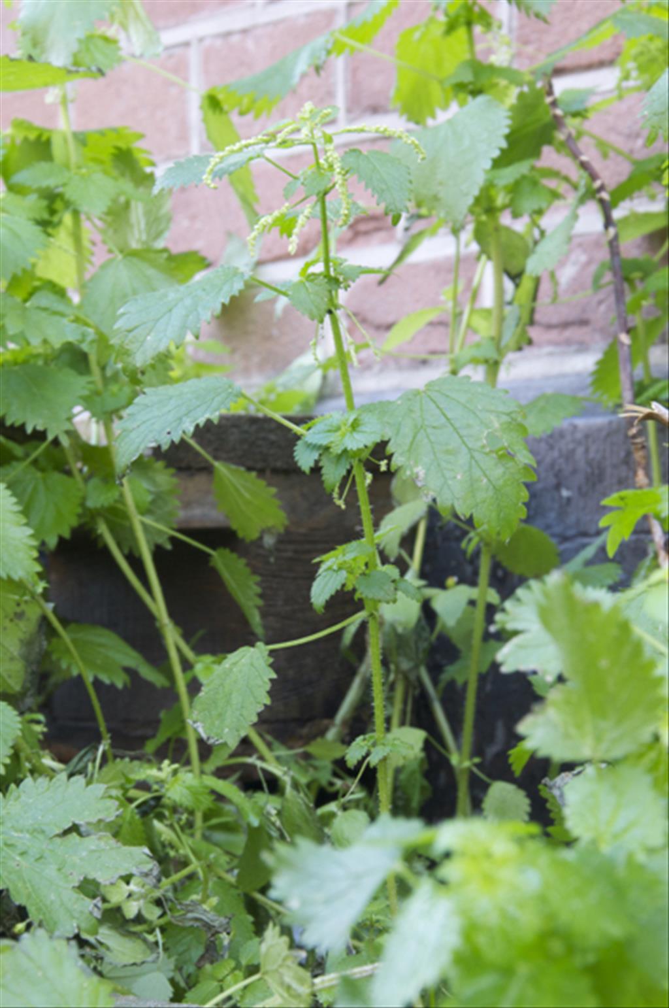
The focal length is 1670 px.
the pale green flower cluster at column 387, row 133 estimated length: 3.9 cm
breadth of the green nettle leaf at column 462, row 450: 7.5 cm
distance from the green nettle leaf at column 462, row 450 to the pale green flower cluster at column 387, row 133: 14.2 cm
